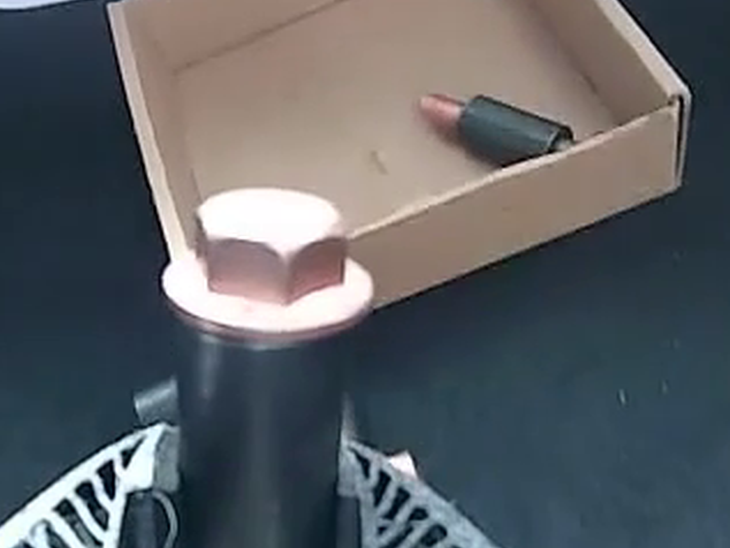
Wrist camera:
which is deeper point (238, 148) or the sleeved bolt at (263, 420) My answer is point (238, 148).
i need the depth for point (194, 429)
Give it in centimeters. The camera is 11.7 cm from point (194, 429).
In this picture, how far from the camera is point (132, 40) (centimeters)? 39.4 cm from the camera.
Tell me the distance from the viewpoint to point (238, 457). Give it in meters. Around 0.116 m.
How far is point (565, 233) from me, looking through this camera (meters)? The camera is 0.341 m from point (565, 233).
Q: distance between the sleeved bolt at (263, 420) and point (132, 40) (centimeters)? They're about 30.9 cm apart.
